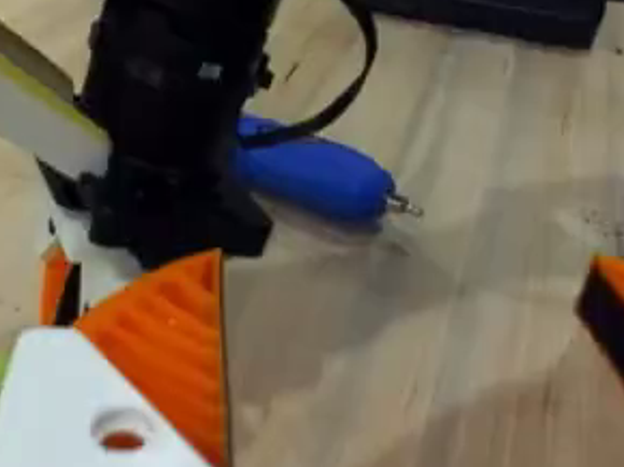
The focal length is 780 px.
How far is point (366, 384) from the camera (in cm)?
39.2
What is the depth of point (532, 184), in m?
0.552
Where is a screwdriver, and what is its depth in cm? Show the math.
Pixel: (310, 173)
Opposite edges: (318, 213), (345, 145)
Size in the image = sqrt((345 - 318)^2 + (213 - 145)^2) = 73 px
Actual size ≈ 4.9 cm
Depth = focal length * actual size / size in the image = 780 * 4.9 / 73 = 52.4 cm
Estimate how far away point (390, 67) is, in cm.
69.9
